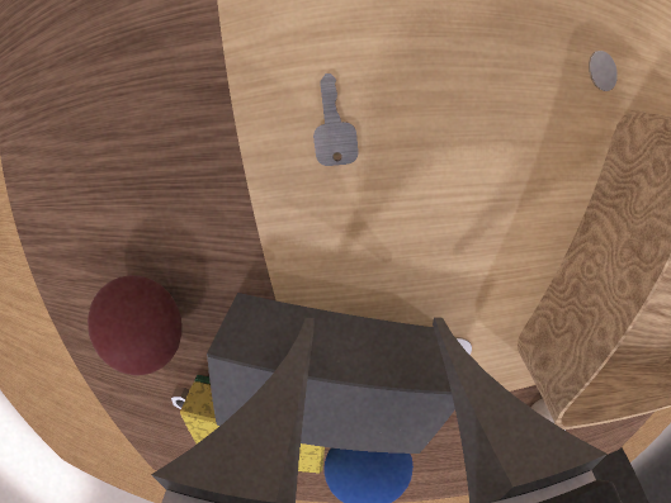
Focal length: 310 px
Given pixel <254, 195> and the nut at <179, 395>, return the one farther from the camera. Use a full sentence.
Between pixel <254, 195> and the nut at <179, 395>, the one lying at greater depth is the nut at <179, 395>.
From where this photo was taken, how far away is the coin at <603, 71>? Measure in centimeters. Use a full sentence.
The camera is separated from the coin at <603, 71> by 9.9 centimeters.
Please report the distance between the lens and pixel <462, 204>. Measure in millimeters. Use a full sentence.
The estimated depth of pixel <462, 204> from the camera is 140 millimeters.
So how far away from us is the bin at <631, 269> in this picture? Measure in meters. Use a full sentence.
The distance between the lens and the bin at <631, 269> is 0.099 meters.
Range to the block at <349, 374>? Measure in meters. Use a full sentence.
From the viewpoint of this photo, the block at <349, 374> is 0.131 meters away.
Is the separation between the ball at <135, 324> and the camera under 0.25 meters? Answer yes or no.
Yes
